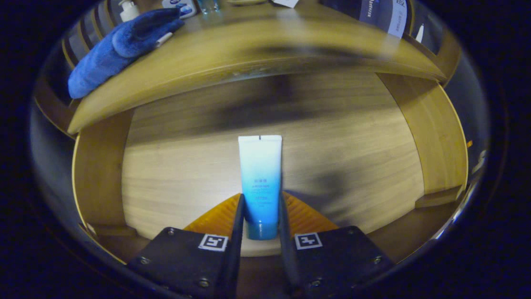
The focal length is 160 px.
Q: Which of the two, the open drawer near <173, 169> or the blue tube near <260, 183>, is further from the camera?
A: open drawer
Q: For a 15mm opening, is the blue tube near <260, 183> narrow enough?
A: no
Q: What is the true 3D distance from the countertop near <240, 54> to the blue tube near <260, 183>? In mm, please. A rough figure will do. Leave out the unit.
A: 122
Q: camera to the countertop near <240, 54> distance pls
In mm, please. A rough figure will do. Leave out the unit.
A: 93
